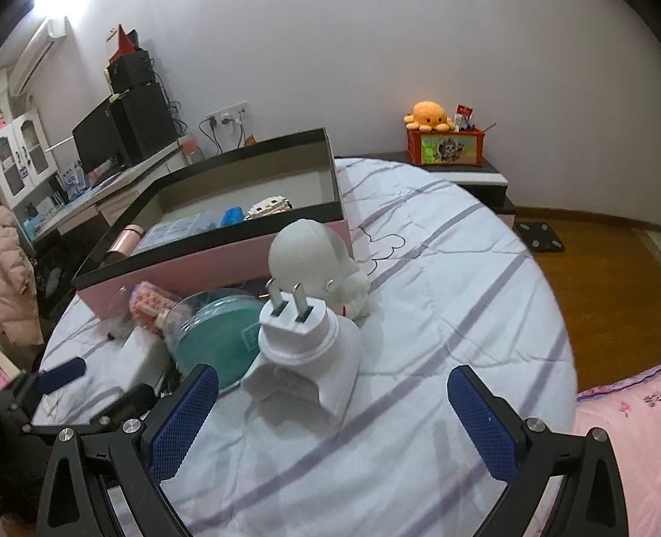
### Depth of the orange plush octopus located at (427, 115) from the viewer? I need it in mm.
941 mm

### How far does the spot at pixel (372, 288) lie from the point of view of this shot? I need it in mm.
186 mm

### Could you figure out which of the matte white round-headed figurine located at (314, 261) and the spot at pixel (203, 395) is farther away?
the matte white round-headed figurine located at (314, 261)

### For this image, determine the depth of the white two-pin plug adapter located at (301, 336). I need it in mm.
107 mm

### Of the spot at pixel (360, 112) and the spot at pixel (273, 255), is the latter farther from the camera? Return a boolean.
false

